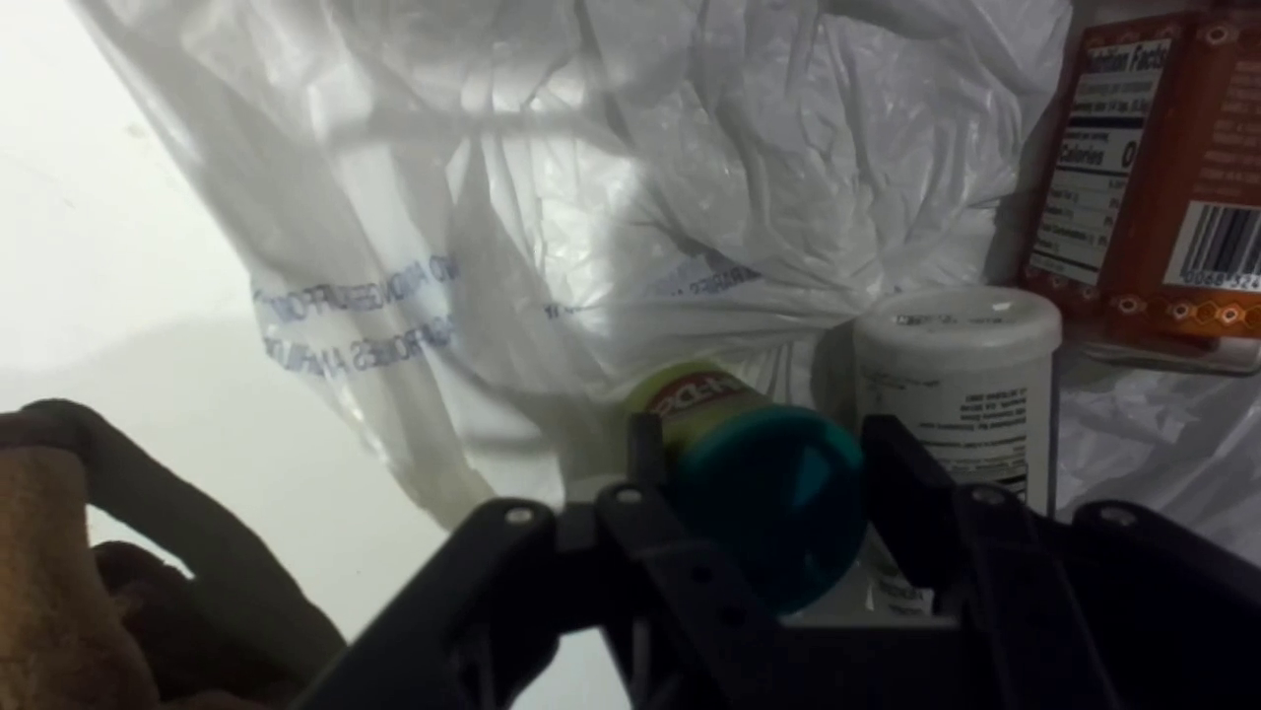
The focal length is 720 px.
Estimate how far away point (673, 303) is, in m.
0.193
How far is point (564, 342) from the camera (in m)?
0.194
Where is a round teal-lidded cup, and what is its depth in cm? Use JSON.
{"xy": [768, 497], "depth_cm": 15.9}
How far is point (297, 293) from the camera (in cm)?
14.0
